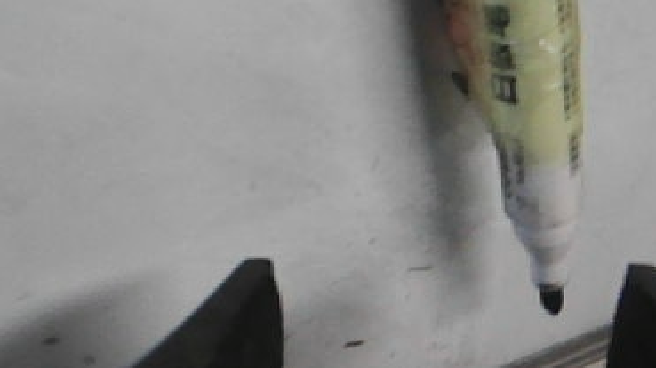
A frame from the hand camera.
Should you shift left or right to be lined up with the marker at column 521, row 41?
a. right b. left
a. right

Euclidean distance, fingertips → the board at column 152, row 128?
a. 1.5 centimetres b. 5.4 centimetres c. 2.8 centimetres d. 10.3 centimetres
b. 5.4 centimetres

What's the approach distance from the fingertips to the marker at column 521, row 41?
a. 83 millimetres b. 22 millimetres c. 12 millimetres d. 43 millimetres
d. 43 millimetres

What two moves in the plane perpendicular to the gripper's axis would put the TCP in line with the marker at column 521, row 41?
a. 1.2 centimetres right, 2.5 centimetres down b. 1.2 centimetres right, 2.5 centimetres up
b. 1.2 centimetres right, 2.5 centimetres up

